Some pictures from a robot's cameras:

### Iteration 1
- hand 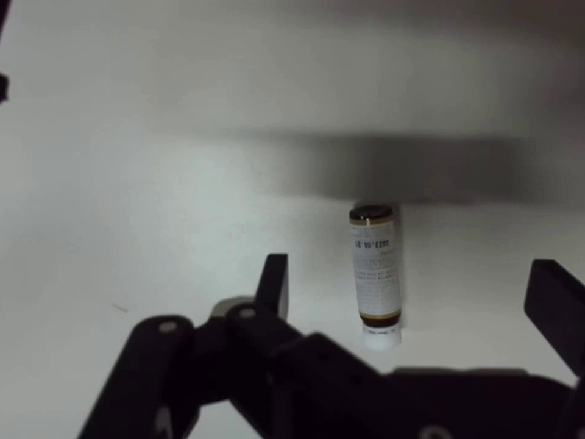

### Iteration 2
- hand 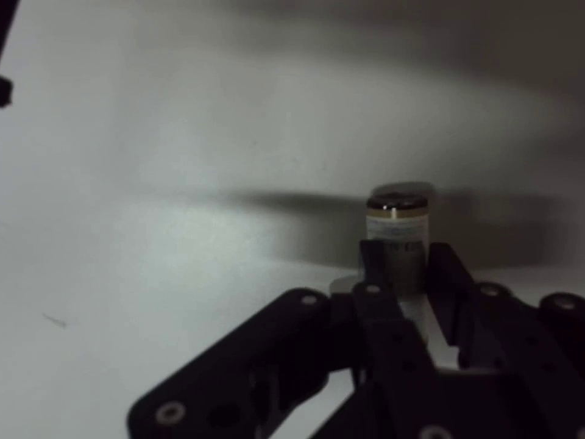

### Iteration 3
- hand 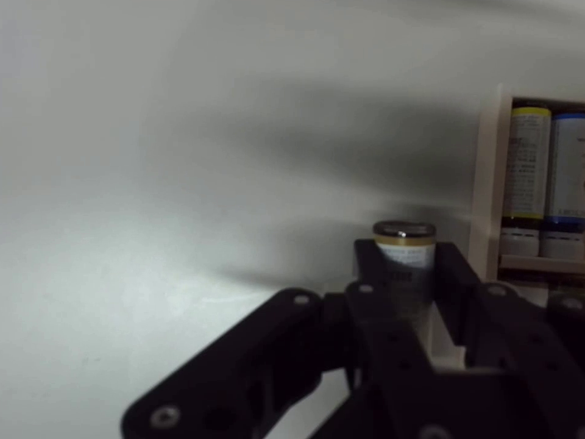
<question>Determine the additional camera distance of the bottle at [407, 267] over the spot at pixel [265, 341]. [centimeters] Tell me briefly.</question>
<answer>5.2 cm more distance.</answer>
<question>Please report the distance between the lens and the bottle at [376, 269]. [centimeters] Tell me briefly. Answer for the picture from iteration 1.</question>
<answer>Approximately 24.6 cm.</answer>
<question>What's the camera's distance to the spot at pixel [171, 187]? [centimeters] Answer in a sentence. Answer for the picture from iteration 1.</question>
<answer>The depth is 26.8 cm.</answer>
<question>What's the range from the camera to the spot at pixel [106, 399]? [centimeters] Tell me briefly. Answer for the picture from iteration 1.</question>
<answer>Roughly 8.7 cm.</answer>
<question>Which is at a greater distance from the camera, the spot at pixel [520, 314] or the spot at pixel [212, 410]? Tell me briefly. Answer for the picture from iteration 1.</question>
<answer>Probably the spot at pixel [212, 410].</answer>
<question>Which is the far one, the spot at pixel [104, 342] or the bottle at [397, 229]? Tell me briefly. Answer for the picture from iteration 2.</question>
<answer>The spot at pixel [104, 342].</answer>
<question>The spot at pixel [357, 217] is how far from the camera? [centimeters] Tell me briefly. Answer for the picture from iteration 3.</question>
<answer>24.2 cm, roughly.</answer>
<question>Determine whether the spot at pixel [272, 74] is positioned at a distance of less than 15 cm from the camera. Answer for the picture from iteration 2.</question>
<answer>no</answer>
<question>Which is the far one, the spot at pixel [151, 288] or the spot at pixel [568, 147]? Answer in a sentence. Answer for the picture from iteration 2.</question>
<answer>The spot at pixel [151, 288] is the farther one.</answer>
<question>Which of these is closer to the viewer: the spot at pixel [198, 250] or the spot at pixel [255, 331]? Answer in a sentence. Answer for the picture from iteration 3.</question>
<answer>The spot at pixel [255, 331] is closer.</answer>
